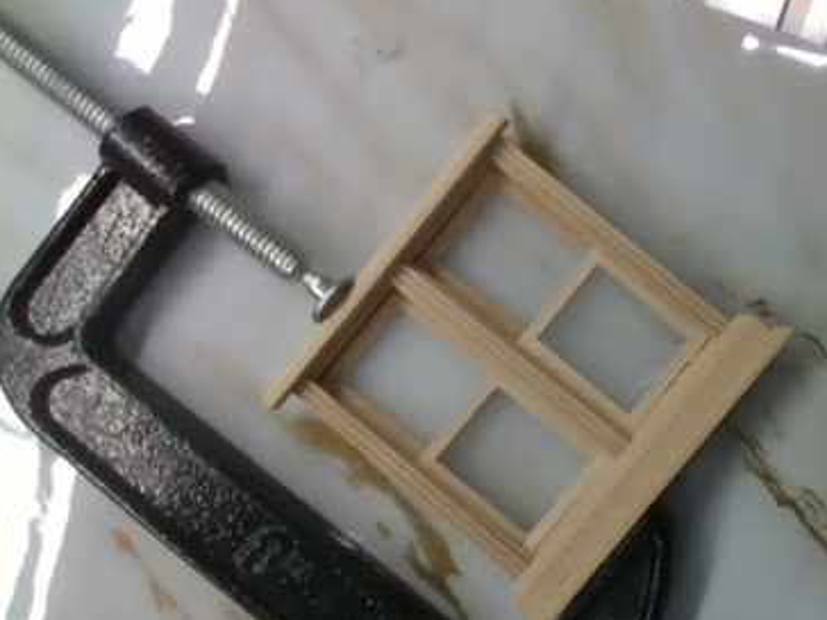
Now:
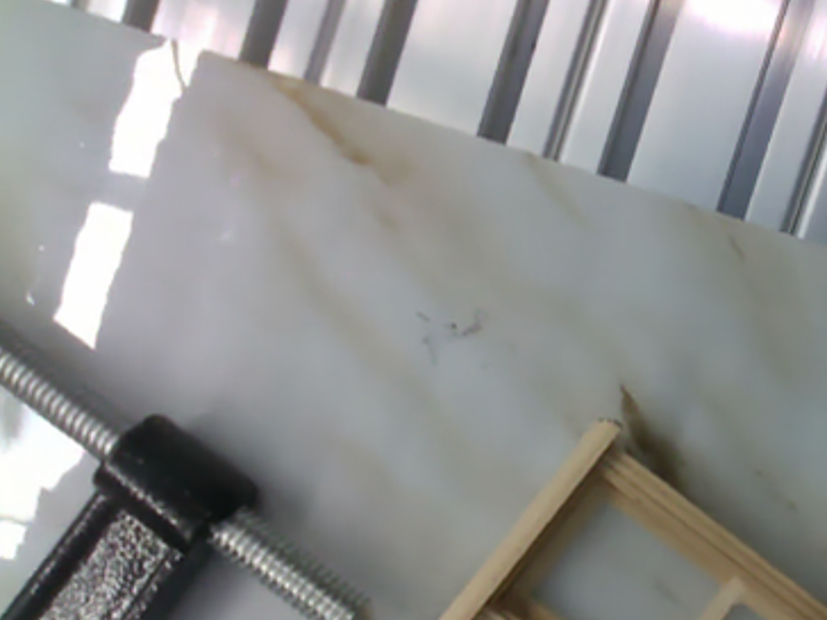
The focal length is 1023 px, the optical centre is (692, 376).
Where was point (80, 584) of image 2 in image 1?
[87, 238]
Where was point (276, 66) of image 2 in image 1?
out of view
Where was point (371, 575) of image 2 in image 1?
[314, 246]
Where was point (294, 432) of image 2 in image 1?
[255, 131]
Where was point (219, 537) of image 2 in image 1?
[195, 199]
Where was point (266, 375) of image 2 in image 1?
[235, 86]
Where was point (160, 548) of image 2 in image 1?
[148, 209]
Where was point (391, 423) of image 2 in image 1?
[332, 126]
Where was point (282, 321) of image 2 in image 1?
[248, 43]
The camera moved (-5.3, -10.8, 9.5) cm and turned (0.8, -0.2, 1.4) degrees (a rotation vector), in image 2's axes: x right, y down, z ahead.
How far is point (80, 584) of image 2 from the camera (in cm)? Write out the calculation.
Match in image 1: (87, 238)
Lens distortion: small
Without the rotation = (87, 238) rotated by (-0.8, 0.2, -1.4) degrees = (90, 267)
Disparity in y = 267 − 584 = -317 px
Pixels from centre = 267 − 376 = -109 px
Depth = (focal length × move down − pixels from centre × move ahead) ÷ disparity = (1023 × (-10.8) − (-109) × 9.5) ÷ (-317) = (-11048.4 − (-1035.5)) ÷ (-317) = -10012.9 ÷ (-317) = 31.6 cm
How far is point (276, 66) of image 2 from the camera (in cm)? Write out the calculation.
Match in image 1: out of view, so can't triangulate
Depth ≈ 32.9 cm
